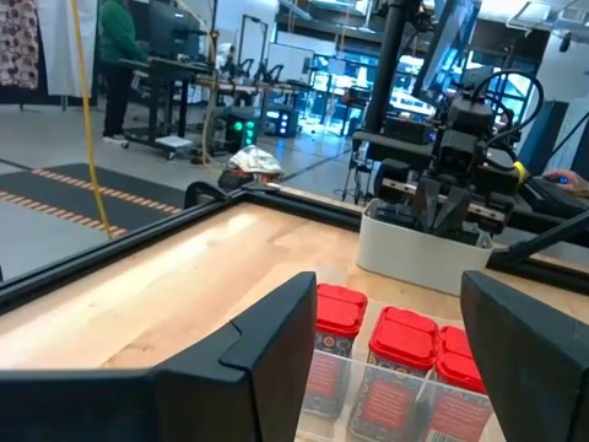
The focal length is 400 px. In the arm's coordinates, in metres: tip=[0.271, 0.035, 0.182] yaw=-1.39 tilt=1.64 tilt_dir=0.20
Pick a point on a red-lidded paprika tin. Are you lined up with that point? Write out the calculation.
Red-lidded paprika tin: pixel (460, 409)
Going straight down, the gripper lands: below the picture
Gap right in the picture ≈ 0.093 m
Gap up in the picture ≈ 0.121 m
Picture right, in the arm's axes = (cos(yaw), sin(yaw)) = (cos(-1.39), sin(-1.39)) = (0.180, -0.984)
Picture up, in the arm's axes = (-sin(yaw), cos(yaw)) = (0.984, 0.180)
Move = gap right × picture right + gap up × picture up = 0.093 × (0.180, -0.984) + 0.121 × (0.984, 0.180) = (0.136, -0.070) m
Goal = tip + move = (0.271, 0.035) + (0.136, -0.070) = (0.407, -0.035) m
Distance to move = √(0.136² + (-0.070)²) = 0.153 m
Lined up (within 0.02 m)? 0.153 ≥ 0.02, so no
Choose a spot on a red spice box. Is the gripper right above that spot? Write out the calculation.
Red spice box: pixel (403, 343)
Going straight down, the gripper lands: below the picture
Gap right in the picture ≈ 0.052 m
Gap up in the picture ≈ 0.152 m
Picture right, in the arm's axes = (cos(yaw), sin(yaw)) = (cos(-1.39), sin(-1.39)) = (0.180, -0.984)
Picture up, in the arm's axes = (-sin(yaw), cos(yaw)) = (0.984, 0.180)
Move = gap right × picture right + gap up × picture up = 0.052 × (0.180, -0.984) + 0.152 × (0.984, 0.180) = (0.159, -0.024) m
Goal = tip + move = (0.271, 0.035) + (0.159, -0.024) = (0.430, 0.011) m
Distance to move = √(0.159² + (-0.024)²) = 0.161 m
Lined up (within 0.02 m)? 0.161 ≥ 0.02, so no
